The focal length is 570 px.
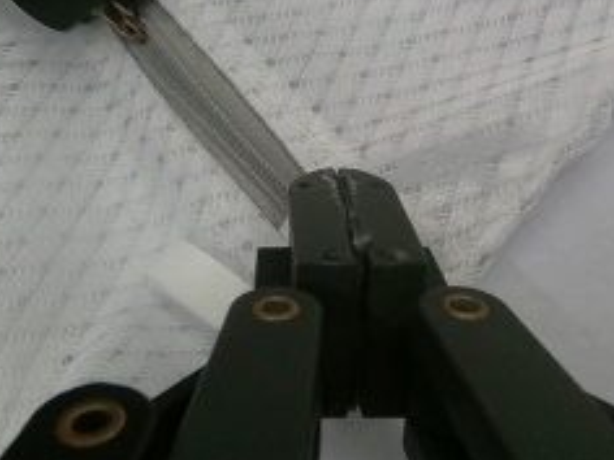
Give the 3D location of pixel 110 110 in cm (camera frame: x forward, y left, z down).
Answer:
(13.0, 4.6, -2.8)

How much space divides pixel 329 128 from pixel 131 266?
0.154ft

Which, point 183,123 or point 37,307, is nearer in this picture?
point 37,307

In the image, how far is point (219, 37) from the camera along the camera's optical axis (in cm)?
14.1

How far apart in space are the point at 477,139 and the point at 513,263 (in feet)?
0.08

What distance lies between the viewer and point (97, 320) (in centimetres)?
10.0

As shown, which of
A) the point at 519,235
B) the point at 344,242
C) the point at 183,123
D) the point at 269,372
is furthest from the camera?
the point at 183,123

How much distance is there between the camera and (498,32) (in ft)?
0.43

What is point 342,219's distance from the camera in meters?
0.09

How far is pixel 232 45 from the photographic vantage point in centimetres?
14.0

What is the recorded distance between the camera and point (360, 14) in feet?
0.45

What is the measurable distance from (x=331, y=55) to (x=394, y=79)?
2.0 cm

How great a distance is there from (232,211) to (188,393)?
0.04 metres

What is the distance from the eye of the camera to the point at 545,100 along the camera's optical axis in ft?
0.40

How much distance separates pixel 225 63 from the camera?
13.7 cm

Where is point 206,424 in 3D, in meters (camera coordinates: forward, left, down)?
(0.054, 0.009, 0.018)

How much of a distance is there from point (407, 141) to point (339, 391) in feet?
0.17

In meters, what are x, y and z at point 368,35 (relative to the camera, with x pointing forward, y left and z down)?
(0.136, -0.015, -0.048)

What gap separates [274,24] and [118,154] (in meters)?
0.05

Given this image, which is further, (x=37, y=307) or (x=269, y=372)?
(x=37, y=307)

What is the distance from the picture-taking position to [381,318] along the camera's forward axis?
0.08 m

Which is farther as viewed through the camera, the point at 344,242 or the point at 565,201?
the point at 565,201

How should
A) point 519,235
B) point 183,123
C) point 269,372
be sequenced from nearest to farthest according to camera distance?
1. point 269,372
2. point 519,235
3. point 183,123
